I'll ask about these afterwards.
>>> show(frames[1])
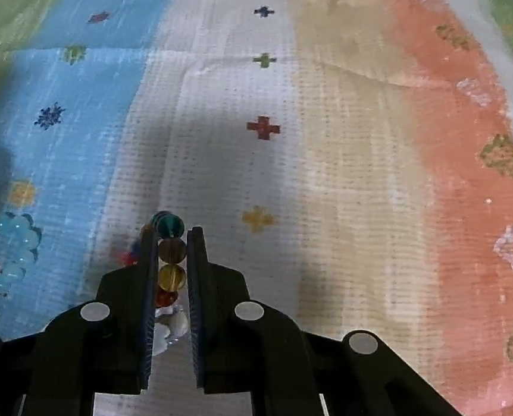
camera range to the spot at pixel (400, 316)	0.184m.
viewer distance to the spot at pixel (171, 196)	0.195m.
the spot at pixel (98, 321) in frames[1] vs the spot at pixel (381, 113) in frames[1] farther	The spot at pixel (381, 113) in frames[1].
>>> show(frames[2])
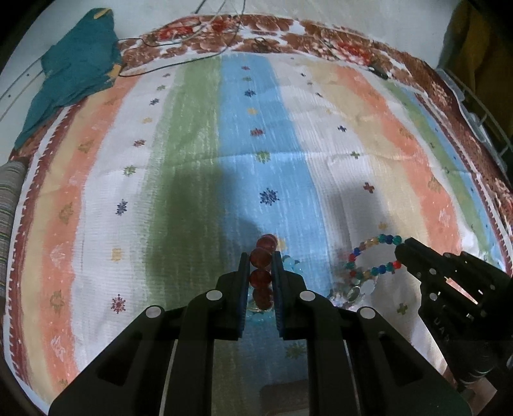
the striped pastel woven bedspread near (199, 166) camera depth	0.243m.
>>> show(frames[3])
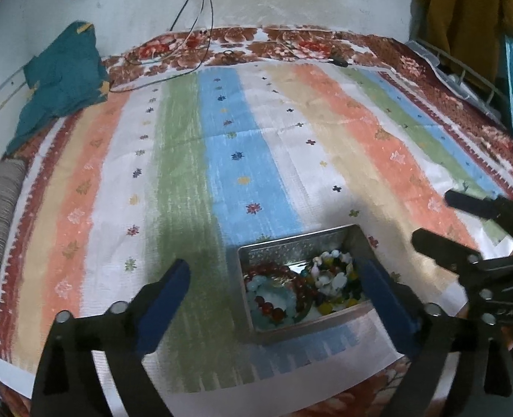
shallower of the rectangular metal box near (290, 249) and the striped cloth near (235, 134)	The rectangular metal box.
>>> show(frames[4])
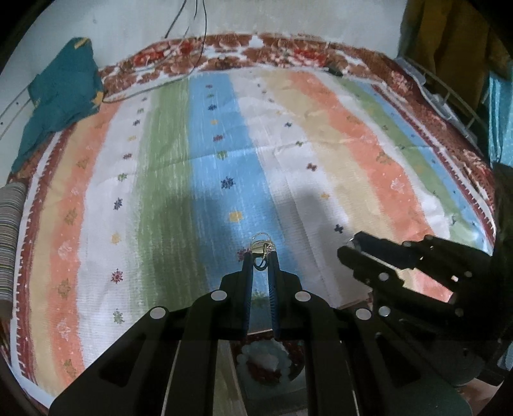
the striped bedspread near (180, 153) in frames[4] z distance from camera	0.325m.
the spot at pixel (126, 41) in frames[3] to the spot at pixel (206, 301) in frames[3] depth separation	0.446m.
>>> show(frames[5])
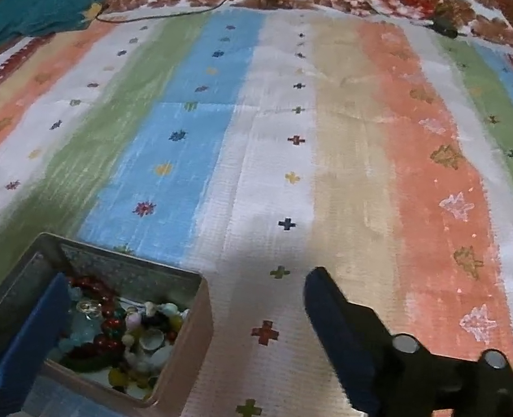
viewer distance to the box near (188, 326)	0.185m.
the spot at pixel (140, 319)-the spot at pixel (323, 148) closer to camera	The spot at pixel (140, 319).
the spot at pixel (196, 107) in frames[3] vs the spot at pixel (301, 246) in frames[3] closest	The spot at pixel (301, 246) in frames[3].
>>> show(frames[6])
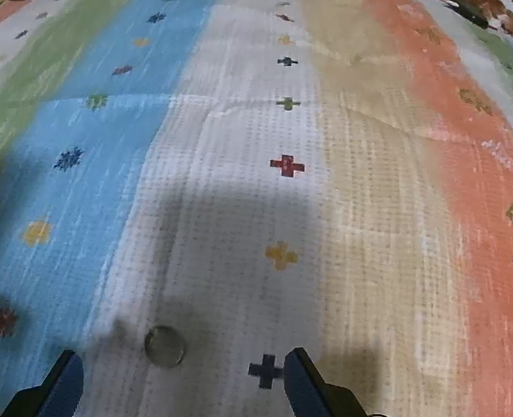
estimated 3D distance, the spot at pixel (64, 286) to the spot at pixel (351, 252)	0.151m.
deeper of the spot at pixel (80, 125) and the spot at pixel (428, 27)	The spot at pixel (428, 27).
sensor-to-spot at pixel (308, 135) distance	0.223m.
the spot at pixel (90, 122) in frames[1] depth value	0.210m.
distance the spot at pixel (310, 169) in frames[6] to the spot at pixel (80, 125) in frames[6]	0.164m.
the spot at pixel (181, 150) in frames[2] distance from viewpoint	0.253m.
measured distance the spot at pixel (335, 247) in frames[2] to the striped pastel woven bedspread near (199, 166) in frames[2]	0.196m.
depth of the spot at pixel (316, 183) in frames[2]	0.243m.
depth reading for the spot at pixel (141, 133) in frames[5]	0.413m.
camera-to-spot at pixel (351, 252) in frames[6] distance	0.177m.
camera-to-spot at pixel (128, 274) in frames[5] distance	0.236m.
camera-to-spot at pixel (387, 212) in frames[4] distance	0.299m.
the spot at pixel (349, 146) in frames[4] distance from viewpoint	0.365m.
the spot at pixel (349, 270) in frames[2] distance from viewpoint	0.200m.
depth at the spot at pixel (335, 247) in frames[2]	0.210m.
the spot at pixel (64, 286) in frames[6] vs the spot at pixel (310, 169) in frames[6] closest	The spot at pixel (64, 286) in frames[6].
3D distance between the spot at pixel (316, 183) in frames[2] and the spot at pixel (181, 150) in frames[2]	0.190m.
